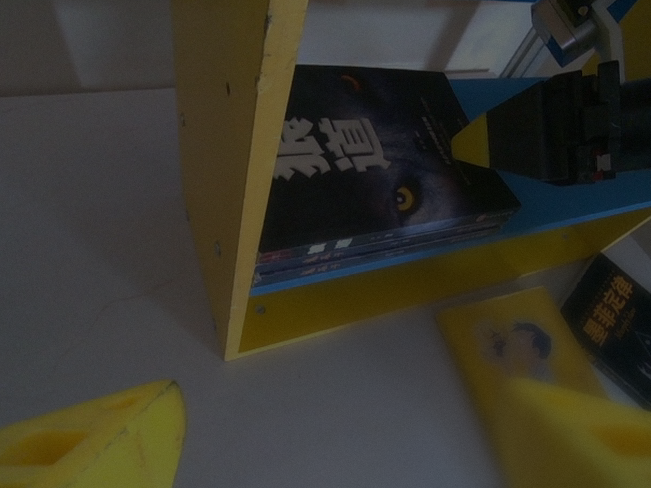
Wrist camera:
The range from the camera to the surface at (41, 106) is 19.4 inches.
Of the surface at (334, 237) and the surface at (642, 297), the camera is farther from the surface at (642, 297).
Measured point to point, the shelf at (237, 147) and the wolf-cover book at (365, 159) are 5.2 inches apart.
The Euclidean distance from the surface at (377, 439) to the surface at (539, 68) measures 28.4 inches.
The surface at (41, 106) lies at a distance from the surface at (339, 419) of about 18.9 inches.
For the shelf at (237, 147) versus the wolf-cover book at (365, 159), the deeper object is the wolf-cover book.
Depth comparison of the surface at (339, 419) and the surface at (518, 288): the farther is the surface at (518, 288).
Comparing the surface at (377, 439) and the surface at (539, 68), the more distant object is the surface at (539, 68).
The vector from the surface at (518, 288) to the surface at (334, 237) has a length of 13.5 inches.
